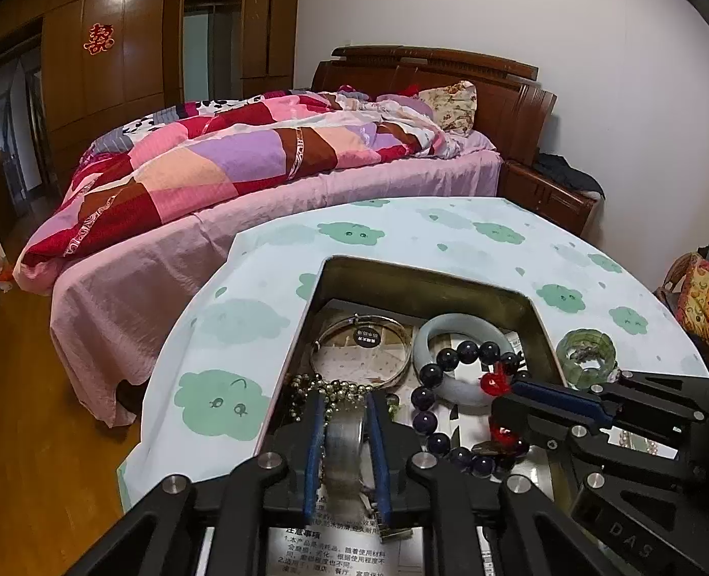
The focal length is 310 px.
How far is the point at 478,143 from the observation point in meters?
1.449

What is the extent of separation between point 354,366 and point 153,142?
98.2 centimetres

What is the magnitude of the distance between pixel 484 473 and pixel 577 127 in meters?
1.958

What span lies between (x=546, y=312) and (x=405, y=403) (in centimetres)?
18.0

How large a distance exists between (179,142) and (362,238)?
2.675 feet

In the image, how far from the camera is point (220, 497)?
60 millimetres

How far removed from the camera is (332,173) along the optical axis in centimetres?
91.0

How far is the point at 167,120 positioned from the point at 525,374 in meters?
1.920

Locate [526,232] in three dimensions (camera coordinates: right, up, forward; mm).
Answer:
(227, 78, 367)

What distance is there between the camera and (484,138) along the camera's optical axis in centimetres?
148.0

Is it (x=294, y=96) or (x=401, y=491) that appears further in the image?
(x=294, y=96)

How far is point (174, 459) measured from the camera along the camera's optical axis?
0.123 m

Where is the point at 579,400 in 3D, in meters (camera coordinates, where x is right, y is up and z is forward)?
(0.102, -0.047, 0.107)

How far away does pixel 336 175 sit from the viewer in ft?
2.954

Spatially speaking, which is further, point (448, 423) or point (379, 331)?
point (379, 331)

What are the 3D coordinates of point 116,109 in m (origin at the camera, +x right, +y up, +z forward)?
(-2.071, 1.676, 1.836)

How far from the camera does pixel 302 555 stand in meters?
0.093

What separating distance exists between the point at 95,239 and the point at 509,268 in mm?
759

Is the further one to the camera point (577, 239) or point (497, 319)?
point (577, 239)

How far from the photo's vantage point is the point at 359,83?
2.047 m

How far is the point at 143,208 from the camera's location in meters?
0.572

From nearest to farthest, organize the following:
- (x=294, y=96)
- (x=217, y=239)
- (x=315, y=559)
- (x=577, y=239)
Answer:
(x=315, y=559)
(x=577, y=239)
(x=217, y=239)
(x=294, y=96)

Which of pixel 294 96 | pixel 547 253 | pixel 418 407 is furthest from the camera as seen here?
pixel 294 96
